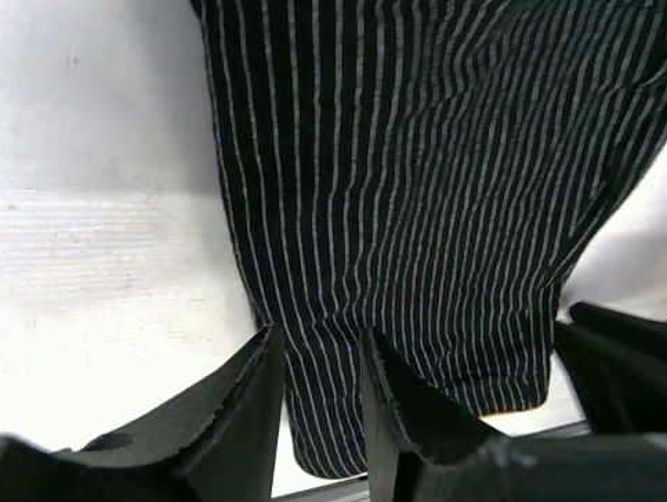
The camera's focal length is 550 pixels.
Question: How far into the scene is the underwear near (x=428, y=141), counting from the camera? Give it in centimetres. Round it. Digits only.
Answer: 17

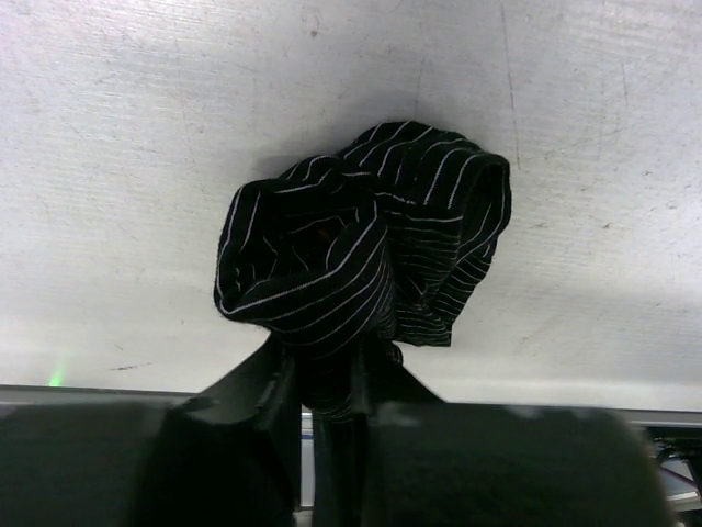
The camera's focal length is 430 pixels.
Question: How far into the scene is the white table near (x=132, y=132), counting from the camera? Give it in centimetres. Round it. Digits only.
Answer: 11

